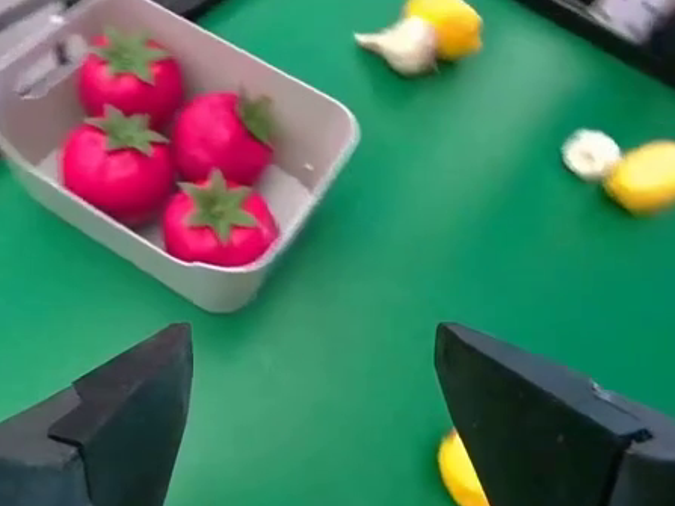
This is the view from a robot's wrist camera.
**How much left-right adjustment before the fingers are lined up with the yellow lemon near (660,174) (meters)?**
right by 0.290 meters

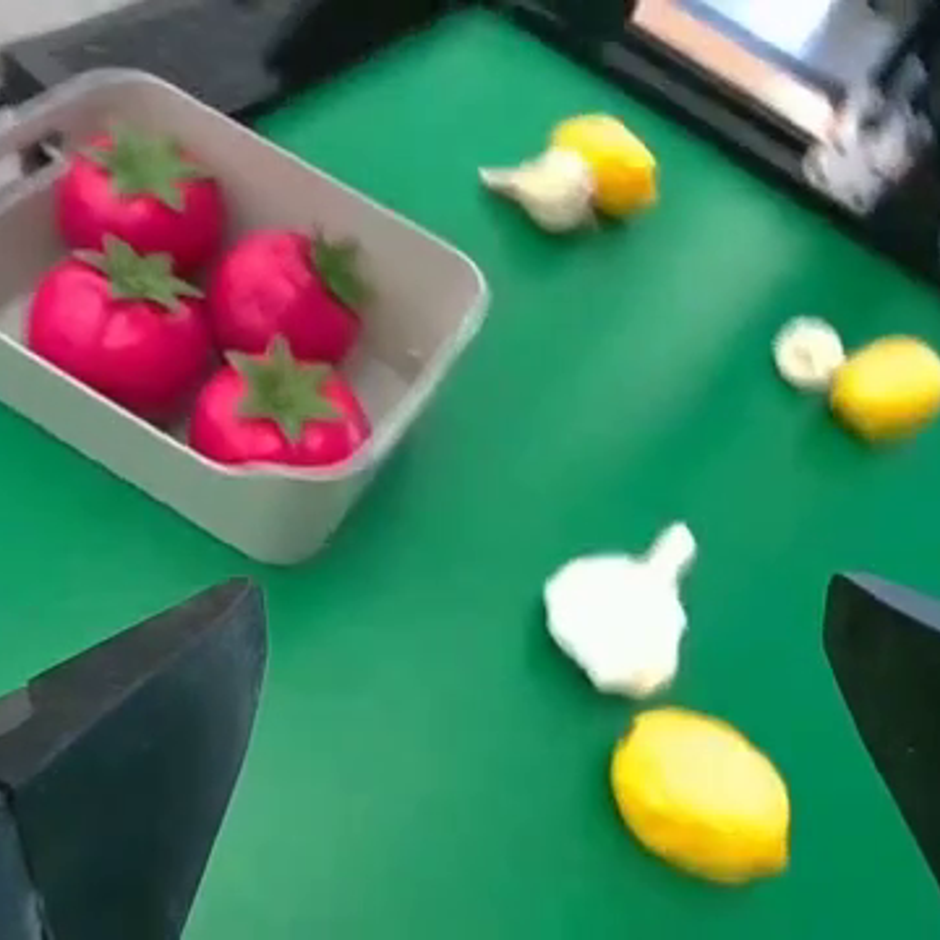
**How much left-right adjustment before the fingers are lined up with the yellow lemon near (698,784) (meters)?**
right by 0.073 meters

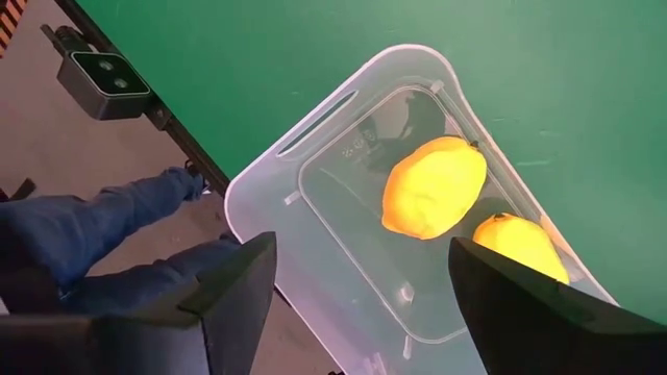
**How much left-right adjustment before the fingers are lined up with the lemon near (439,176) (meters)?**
right by 0.044 meters

